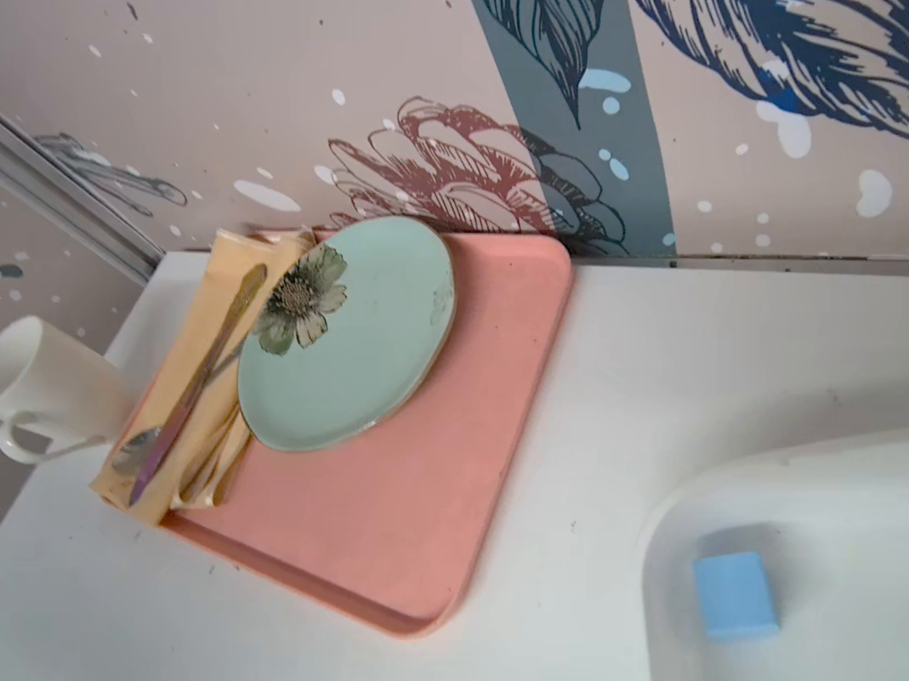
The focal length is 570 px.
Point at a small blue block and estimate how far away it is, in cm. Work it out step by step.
Position in the image: (733, 587)
Opposite edges: (700, 603), (769, 589)
Apparent size = √((769 - 700)² + (603 - 589)²) = 70 px
Actual size ≈ 2.9 cm
Distance = focal length · actual size / apparent size = 570 · 2.9 / 70 = 23.6 cm
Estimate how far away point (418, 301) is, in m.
0.433
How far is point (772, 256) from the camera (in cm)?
37.0
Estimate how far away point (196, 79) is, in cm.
43.0
